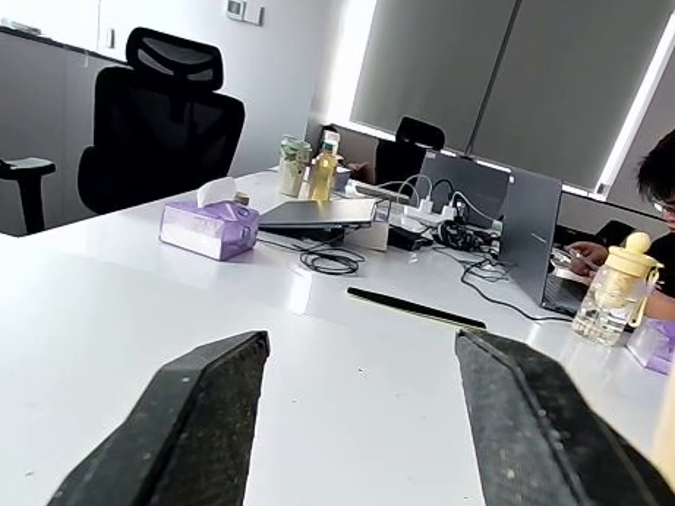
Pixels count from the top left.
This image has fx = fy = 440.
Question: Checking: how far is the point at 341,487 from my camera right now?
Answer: Depth: 277 mm.

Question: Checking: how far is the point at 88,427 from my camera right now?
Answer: Depth: 277 mm.

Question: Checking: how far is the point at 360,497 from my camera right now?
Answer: Depth: 272 mm.

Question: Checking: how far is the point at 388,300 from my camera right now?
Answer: Depth: 651 mm.

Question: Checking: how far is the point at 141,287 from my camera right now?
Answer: Depth: 489 mm.

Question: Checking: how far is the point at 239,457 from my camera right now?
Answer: Depth: 78 mm.

